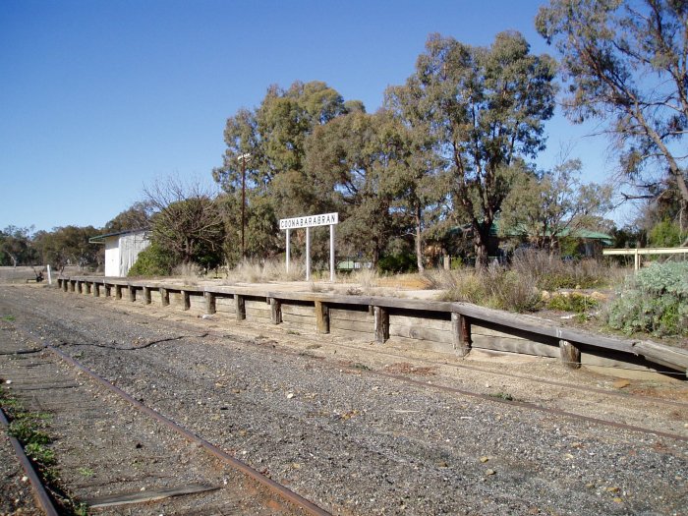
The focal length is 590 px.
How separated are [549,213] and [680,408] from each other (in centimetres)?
2685

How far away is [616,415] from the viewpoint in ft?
21.2

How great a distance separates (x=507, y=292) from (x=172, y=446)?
683 cm

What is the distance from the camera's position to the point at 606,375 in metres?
8.28

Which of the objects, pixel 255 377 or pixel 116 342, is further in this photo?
pixel 116 342

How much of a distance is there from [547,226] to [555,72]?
27.6 feet

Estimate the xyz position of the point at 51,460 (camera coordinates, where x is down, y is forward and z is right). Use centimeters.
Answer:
(182, 533, -263)

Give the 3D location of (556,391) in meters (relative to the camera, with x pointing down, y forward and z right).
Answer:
(1.72, 7.59, 2.73)

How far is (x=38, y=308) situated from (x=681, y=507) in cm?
2449

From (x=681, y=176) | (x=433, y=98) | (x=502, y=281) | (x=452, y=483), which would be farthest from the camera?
(x=433, y=98)

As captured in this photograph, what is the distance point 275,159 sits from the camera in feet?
162

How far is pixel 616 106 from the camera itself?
26734 millimetres

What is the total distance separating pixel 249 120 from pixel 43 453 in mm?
52432

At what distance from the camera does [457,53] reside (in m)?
31.9

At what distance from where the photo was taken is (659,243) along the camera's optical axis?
2595 centimetres

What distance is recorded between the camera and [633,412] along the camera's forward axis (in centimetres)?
655

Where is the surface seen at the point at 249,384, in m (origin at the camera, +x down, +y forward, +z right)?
(1.81, 8.45, -1.36)

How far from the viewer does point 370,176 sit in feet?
123

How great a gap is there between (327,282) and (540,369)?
448 inches

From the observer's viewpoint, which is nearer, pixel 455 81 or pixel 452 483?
pixel 452 483

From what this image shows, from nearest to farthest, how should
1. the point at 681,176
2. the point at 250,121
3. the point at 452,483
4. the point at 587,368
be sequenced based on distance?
the point at 452,483 → the point at 587,368 → the point at 681,176 → the point at 250,121

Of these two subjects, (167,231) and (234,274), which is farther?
(167,231)

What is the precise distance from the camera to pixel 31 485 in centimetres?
462
